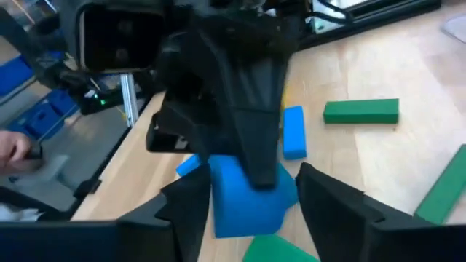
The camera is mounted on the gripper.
xyz of the green bar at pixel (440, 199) relative to the camera, in mm, axes x right, y forward, z up.
(145, 163, -47)
